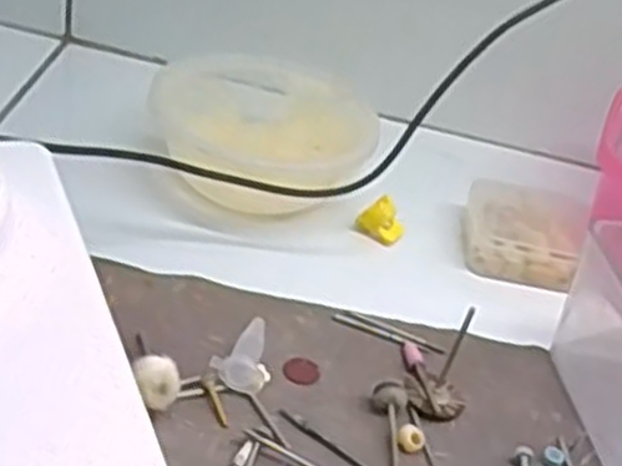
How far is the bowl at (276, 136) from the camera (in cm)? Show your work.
Edges: (150, 83), (377, 148)
True size ≈ 11.0 cm
Size in the image = √((377 − 150)² + (148 − 83)²) = 236 px
Focal length ≈ 950 px
Depth = focal length × true size ÷ size in the image = 950 × 11.0 ÷ 236 = 44.3 cm
